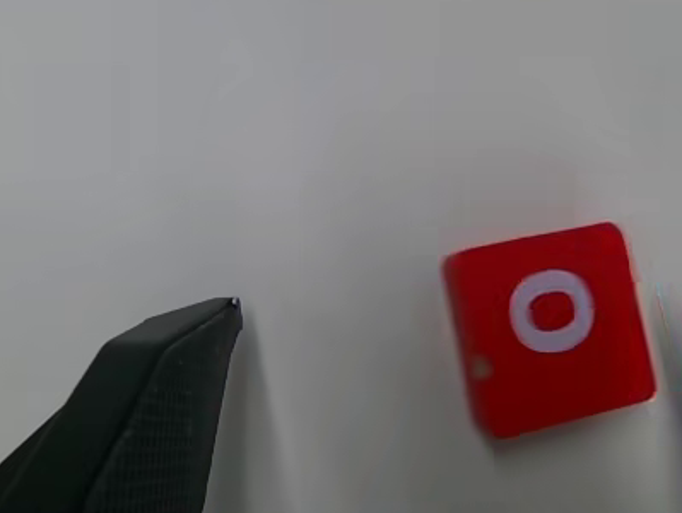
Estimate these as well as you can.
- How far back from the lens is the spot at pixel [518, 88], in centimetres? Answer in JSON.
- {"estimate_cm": 11.7}
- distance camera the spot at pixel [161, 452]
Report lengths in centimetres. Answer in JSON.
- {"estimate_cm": 7.3}
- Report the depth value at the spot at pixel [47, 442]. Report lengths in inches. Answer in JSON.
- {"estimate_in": 2.6}
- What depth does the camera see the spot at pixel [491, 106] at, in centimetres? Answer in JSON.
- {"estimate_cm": 11.6}
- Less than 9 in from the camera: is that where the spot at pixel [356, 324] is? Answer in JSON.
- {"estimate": true}
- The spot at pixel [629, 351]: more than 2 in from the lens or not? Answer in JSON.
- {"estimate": true}
